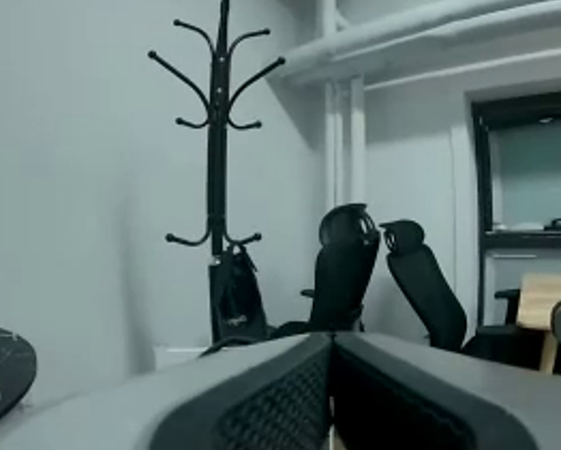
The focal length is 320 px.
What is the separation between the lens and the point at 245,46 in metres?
1.839

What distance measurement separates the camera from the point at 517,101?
162.4 centimetres

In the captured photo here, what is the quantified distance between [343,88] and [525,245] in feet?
5.187

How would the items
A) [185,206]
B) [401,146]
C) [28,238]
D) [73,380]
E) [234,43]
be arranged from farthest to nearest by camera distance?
[401,146] > [185,206] > [73,380] > [28,238] > [234,43]

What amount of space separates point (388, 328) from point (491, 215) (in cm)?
103.2

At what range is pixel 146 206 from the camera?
1.477 metres

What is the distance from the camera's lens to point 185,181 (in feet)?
5.316

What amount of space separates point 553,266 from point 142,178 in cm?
236.7

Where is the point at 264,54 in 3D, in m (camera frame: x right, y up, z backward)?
(-0.130, 1.125, -1.972)

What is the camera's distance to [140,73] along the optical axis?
54.60 inches

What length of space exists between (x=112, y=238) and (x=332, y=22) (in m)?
1.647

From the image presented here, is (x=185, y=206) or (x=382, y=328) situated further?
(x=382, y=328)

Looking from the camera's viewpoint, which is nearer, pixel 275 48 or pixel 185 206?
pixel 185 206

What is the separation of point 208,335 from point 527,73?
7.540 ft

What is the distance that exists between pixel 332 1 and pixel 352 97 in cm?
62.2

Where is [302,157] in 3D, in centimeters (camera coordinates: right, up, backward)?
(15.9, 49.2, -232.2)

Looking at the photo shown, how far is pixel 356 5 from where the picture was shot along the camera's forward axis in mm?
1862

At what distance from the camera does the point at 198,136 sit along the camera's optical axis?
5.433 feet

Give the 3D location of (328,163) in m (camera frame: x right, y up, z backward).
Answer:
(0.310, 0.396, -2.056)

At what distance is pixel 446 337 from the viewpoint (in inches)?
50.78

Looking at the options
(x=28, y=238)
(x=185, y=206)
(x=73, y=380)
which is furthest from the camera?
(x=185, y=206)

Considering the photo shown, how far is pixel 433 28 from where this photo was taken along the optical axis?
52.15 inches

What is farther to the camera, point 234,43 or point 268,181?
point 268,181
